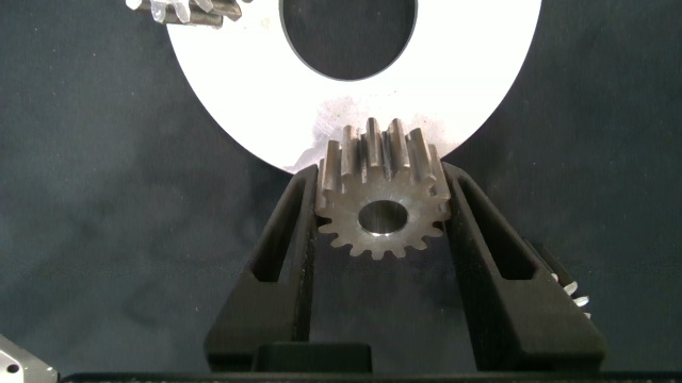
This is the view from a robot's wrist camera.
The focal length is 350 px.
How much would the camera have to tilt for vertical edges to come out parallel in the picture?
66 degrees.
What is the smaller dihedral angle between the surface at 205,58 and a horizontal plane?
3 degrees.
